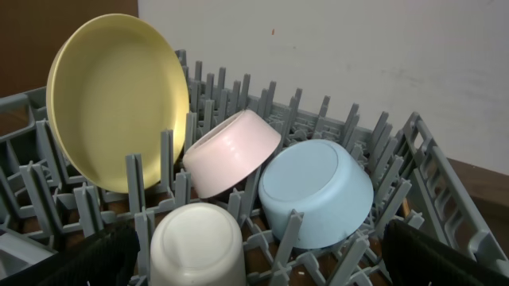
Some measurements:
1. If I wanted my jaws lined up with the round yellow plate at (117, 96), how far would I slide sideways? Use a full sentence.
The horizontal offset in the image from the tool tip to the round yellow plate is 14.8 centimeters to the left.
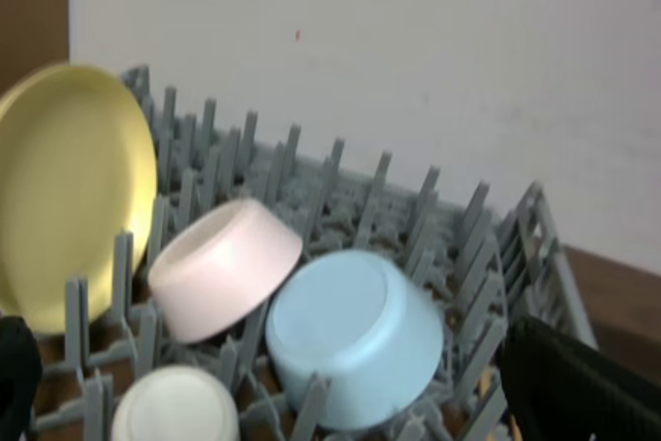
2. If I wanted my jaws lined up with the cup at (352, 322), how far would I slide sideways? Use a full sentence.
The horizontal offset in the image from the tool tip to the cup at (352, 322) is 5.4 centimeters to the right.
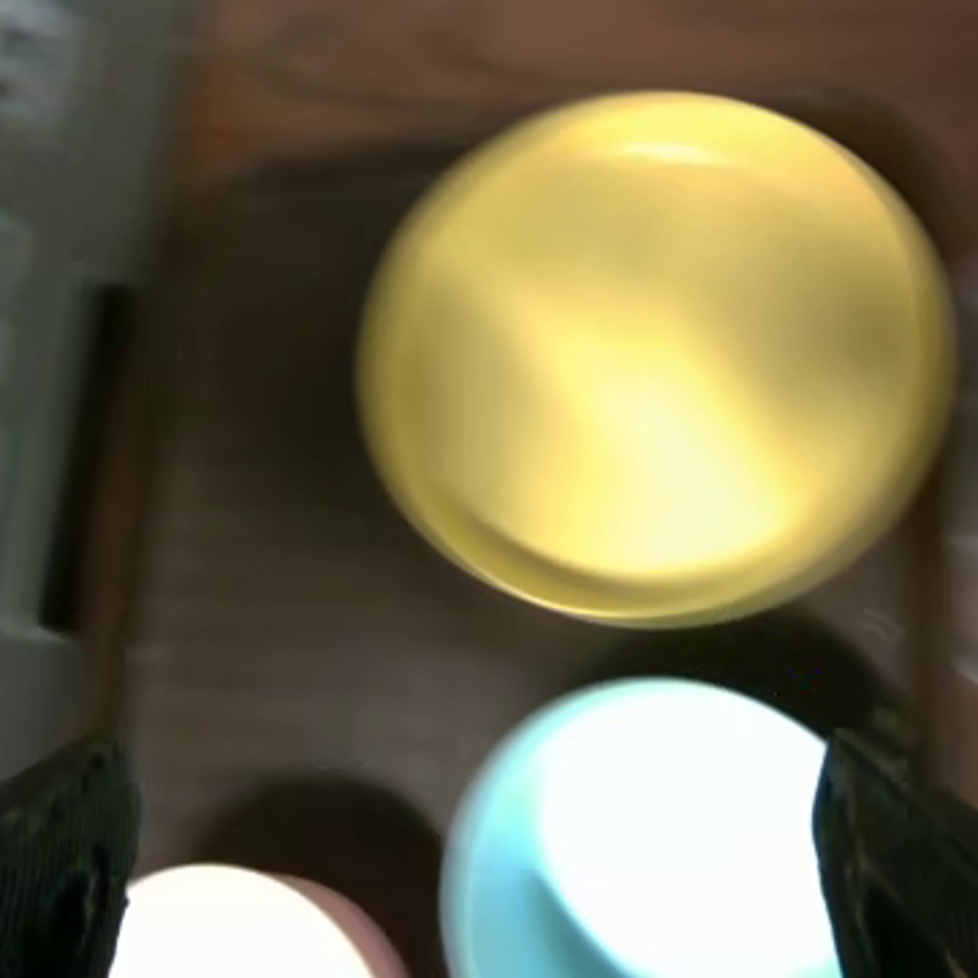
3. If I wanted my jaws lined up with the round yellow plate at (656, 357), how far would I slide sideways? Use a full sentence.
The horizontal offset in the image from the tool tip to the round yellow plate is 6.5 centimeters to the right.
